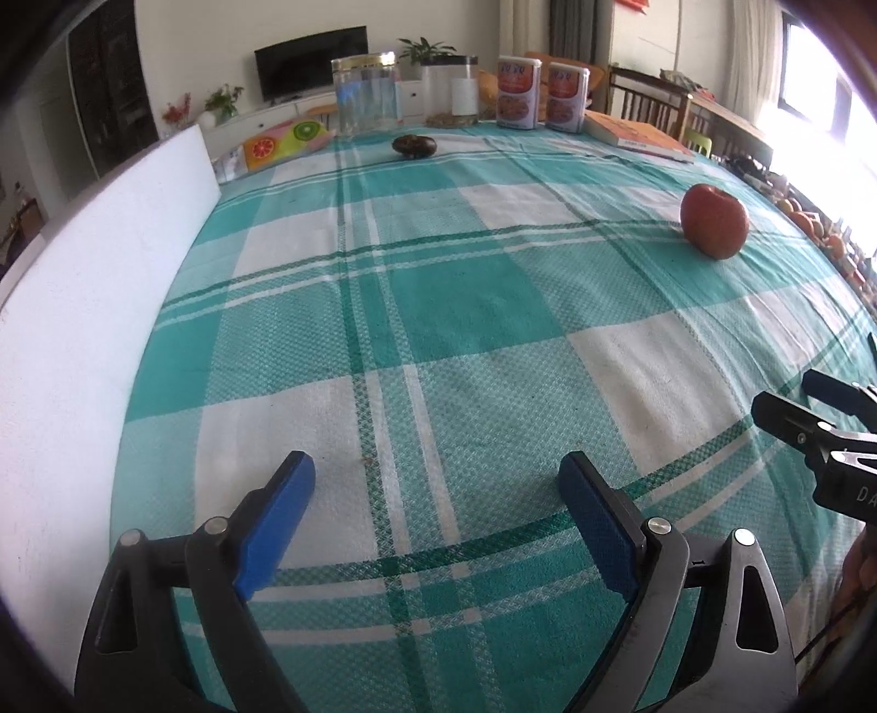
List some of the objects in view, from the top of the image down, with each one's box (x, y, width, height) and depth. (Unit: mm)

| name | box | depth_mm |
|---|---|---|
| clear glass jar | [332, 52, 70, 85] | 332 |
| clear glass jar | [421, 55, 58, 73] | 353 |
| red and white can | [497, 56, 45, 73] | 338 |
| brown wooden chair | [478, 70, 20, 50] | 395 |
| white cabinet | [401, 80, 23, 45] | 392 |
| white cabinet | [204, 92, 131, 68] | 1800 |
| brown wooden chair | [305, 103, 33, 26] | 1821 |
| orange book | [583, 111, 110, 51] | 386 |
| colorful fruit print package | [214, 118, 121, 66] | 330 |
| dark brown oval object | [392, 134, 45, 25] | 296 |

